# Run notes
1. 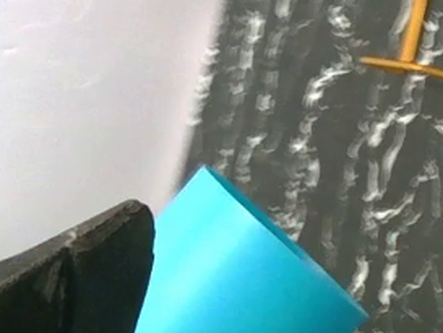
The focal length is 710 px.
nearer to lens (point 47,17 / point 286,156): Point 286,156.
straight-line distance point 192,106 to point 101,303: 0.751 metres.
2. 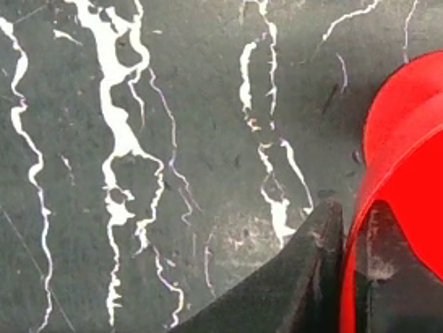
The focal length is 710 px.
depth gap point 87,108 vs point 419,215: 0.105 metres.
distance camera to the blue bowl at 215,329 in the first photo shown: 0.228 metres.
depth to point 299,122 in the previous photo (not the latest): 0.650 metres.
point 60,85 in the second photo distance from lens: 0.296 metres.
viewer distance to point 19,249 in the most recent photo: 0.313 metres.
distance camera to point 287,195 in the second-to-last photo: 0.649 metres.
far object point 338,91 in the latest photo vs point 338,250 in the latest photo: Point 338,91 in the latest photo.
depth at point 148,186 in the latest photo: 0.300 metres.
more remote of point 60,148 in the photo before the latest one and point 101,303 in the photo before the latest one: Point 60,148 in the photo before the latest one.
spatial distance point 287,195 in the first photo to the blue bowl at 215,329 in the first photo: 0.426 metres.
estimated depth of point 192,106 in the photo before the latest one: 0.873 metres.
